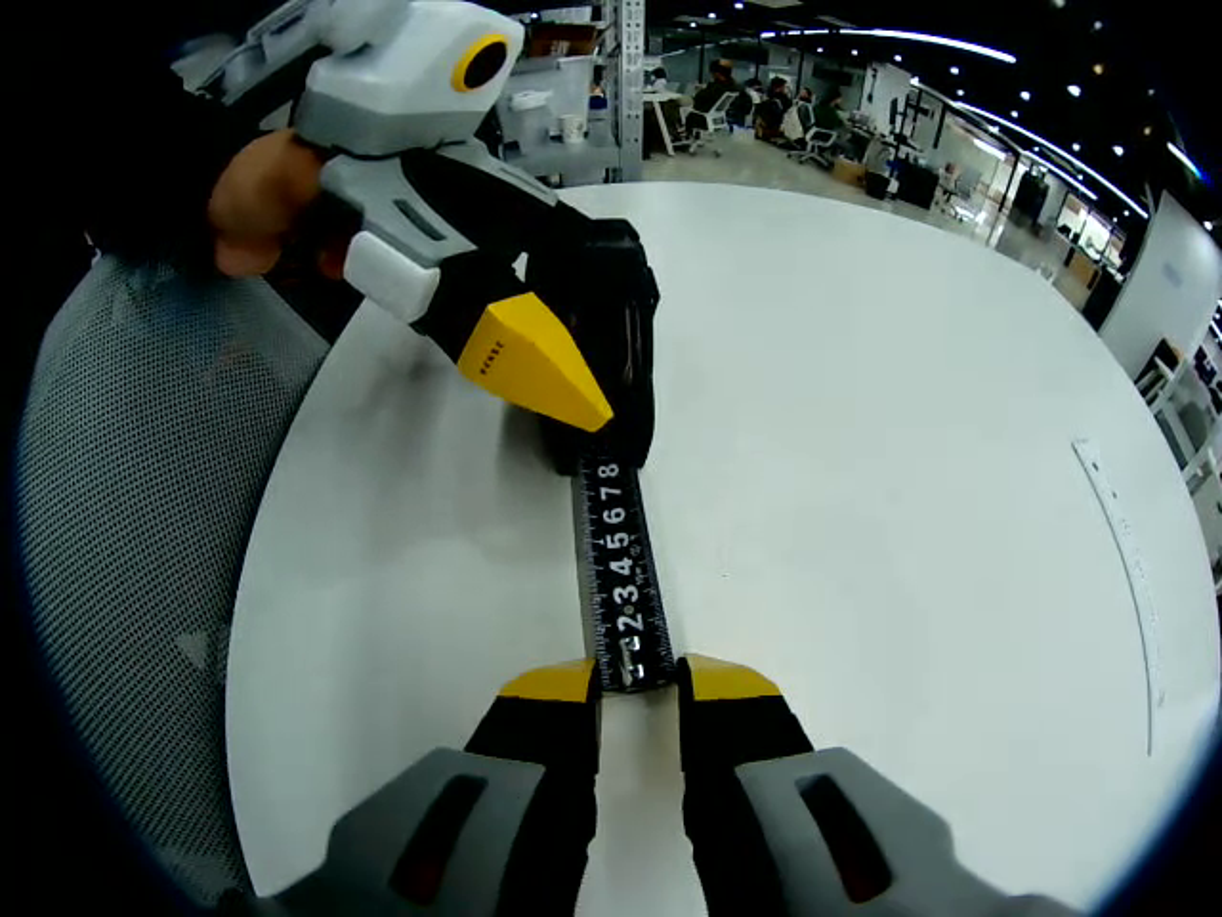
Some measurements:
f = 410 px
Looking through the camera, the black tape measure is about 13 cm away.
